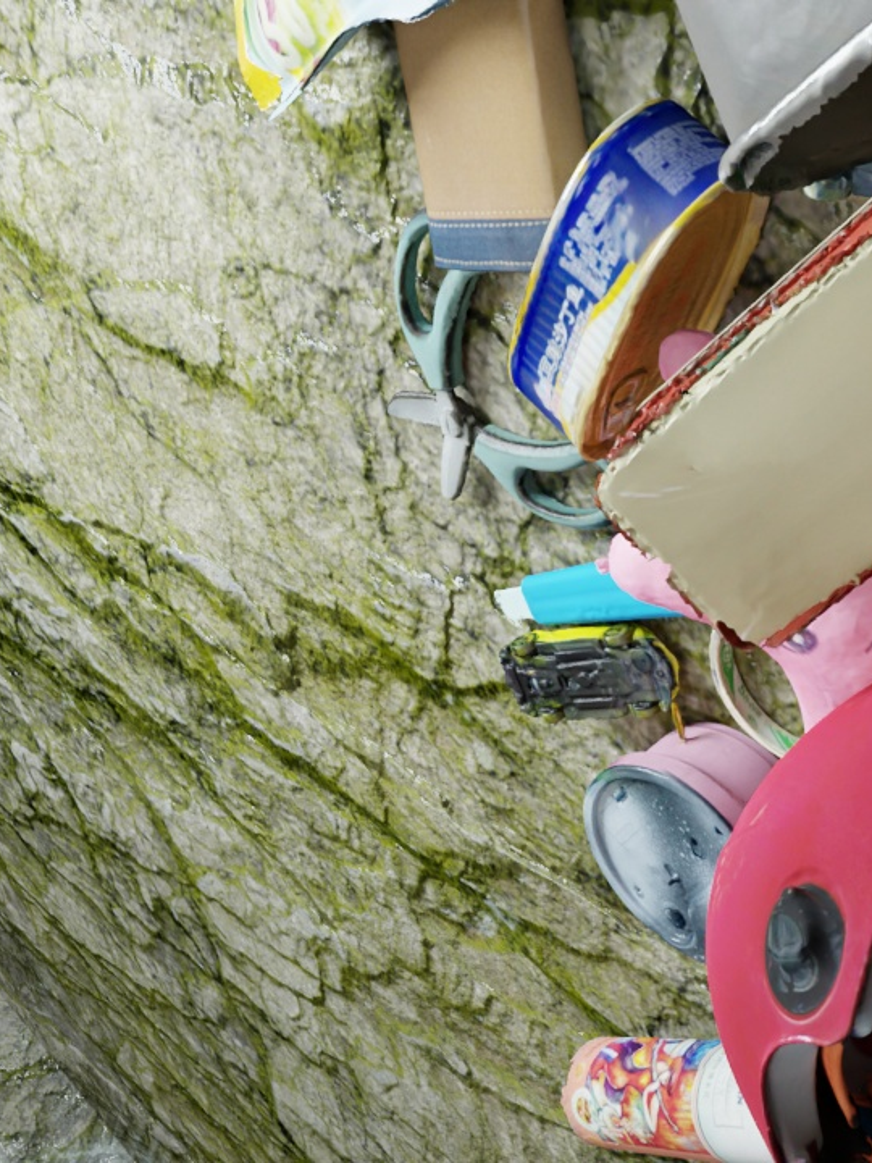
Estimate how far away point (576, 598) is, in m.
0.723
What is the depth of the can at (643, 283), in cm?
57.4
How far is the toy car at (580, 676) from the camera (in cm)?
75.5
